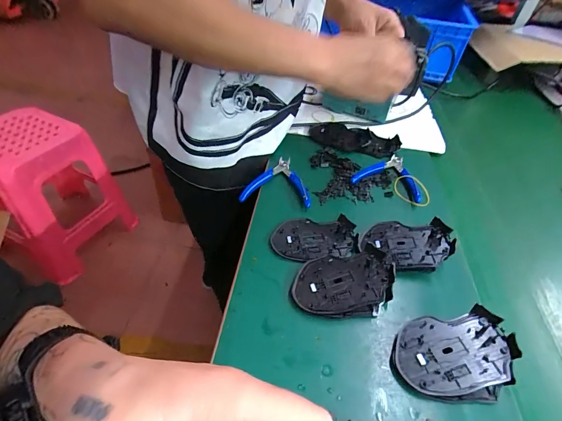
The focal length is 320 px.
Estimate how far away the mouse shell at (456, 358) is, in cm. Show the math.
Endpoints: (391, 354), (521, 354)
Actual size ≈ 13.2 cm
Size in pixels = 521 - 391 = 130 px
Distance from the camera = focal length * actual size / size in pixels = 320 * 13.2 / 130 = 32.5 cm
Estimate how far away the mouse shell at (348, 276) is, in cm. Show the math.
Endpoints: (293, 281), (394, 281)
Actual size ≈ 11.8 cm
Size in pixels = 394 - 293 = 101 px
Distance from the camera = focal length * actual size / size in pixels = 320 * 11.8 / 101 = 37.4 cm
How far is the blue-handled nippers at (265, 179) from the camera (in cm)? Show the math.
Endpoints: (238, 197), (310, 197)
Actual size ≈ 11.6 cm
Size in pixels = 310 - 238 = 72 px
Distance from the camera = focal length * actual size / size in pixels = 320 * 11.6 / 72 = 51.6 cm
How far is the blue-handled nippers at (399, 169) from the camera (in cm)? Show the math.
Endpoints: (351, 177), (421, 199)
Actual size ≈ 12.6 cm
Size in pixels = sqrt((421 - 351)^2 + (199 - 177)^2) = 73 px
Distance from the camera = focal length * actual size / size in pixels = 320 * 12.6 / 73 = 55.2 cm
